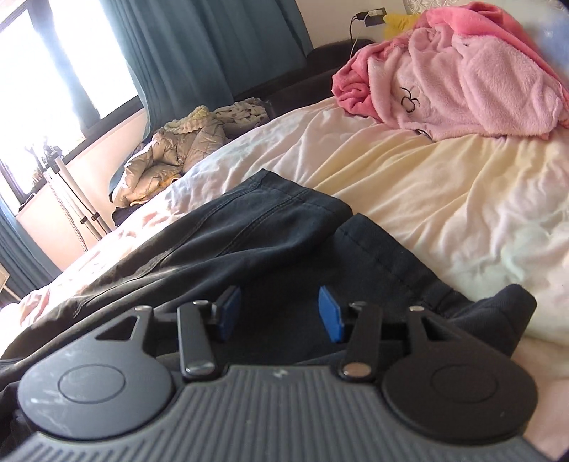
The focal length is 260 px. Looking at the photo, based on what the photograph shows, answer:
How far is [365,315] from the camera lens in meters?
0.09

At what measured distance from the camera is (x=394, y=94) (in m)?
0.44

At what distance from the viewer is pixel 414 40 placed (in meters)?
0.41

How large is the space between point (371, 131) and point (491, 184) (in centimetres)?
24.0

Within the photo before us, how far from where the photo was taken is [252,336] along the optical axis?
21.1 centimetres

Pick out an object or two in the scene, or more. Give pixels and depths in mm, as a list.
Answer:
- pink fleece garment [462, 78]: 293 mm
- bed [444, 199]: 257 mm

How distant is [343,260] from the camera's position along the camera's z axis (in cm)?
23.6

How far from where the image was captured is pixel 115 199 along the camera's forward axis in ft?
3.52

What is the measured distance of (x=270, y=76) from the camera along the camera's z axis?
155.8 centimetres

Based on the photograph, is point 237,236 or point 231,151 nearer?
point 237,236

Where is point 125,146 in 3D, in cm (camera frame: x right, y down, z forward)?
(-95.5, -50.7, 139.5)

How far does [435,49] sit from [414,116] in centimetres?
17.7

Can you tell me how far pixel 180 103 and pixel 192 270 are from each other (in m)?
1.44

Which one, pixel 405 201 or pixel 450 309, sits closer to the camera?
pixel 450 309

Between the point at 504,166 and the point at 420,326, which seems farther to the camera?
the point at 504,166

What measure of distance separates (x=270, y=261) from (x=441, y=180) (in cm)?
22.8

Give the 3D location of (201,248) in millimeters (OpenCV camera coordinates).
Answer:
(-97, 25, 323)

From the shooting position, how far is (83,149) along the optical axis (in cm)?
131.8
